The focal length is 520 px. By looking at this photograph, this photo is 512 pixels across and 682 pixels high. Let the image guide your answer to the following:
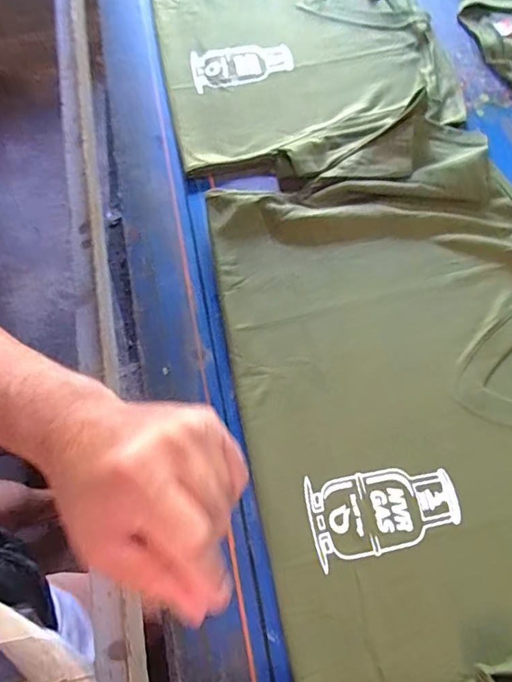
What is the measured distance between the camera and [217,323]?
1.735 ft

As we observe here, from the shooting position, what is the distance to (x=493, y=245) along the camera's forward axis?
20.94 inches

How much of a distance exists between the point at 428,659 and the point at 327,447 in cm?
18.0

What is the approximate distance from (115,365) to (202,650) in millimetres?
268

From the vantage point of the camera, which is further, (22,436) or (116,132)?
(116,132)

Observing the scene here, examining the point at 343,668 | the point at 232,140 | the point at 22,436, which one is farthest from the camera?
the point at 232,140

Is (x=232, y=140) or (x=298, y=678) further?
(x=232, y=140)

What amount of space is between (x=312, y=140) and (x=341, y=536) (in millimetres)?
428

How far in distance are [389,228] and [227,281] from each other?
0.601ft

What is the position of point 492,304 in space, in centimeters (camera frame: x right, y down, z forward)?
(23.9, -3.7, 51.0)

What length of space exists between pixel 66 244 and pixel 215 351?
1.357 metres

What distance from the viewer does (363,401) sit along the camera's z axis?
484 millimetres

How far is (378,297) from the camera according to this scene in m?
0.530

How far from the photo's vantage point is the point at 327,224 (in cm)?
56.0

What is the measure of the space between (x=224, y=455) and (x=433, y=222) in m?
0.374

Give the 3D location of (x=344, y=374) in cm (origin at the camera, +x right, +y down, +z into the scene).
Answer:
(8.7, 3.2, 49.7)

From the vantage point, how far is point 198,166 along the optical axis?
607 millimetres

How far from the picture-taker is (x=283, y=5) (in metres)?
0.717

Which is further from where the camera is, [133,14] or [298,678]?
[133,14]

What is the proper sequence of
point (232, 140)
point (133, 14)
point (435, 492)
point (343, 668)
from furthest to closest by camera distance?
point (133, 14), point (232, 140), point (435, 492), point (343, 668)

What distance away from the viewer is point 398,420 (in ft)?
1.555

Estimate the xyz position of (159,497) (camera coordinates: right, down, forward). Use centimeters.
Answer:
(-4.6, 7.6, 25.4)

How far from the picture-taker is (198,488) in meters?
0.270
